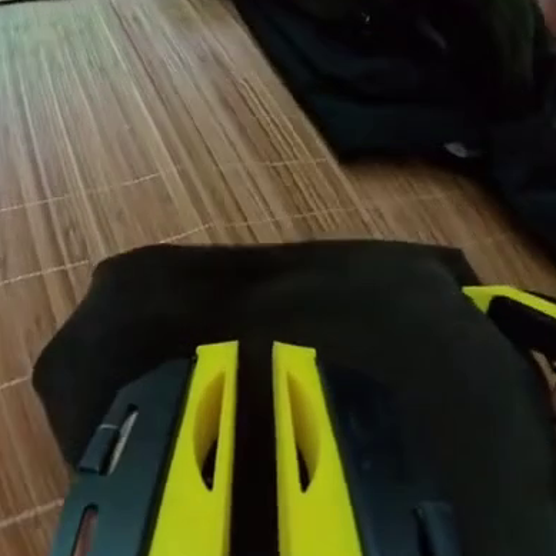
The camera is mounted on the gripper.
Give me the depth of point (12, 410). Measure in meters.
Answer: 0.21
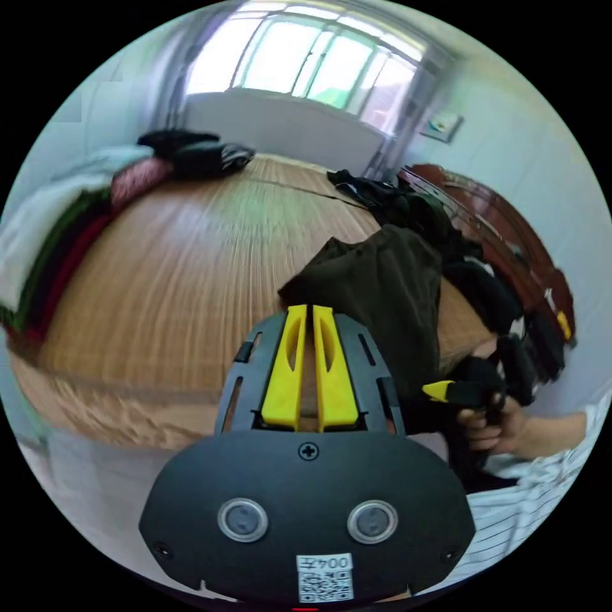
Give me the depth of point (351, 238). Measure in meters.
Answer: 0.61
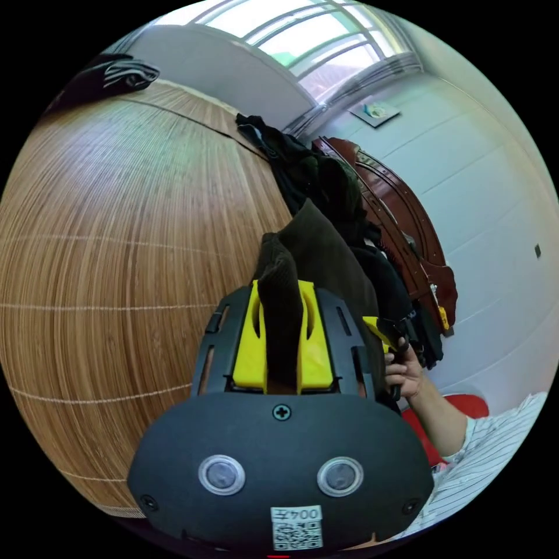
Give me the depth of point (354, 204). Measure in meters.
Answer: 0.64
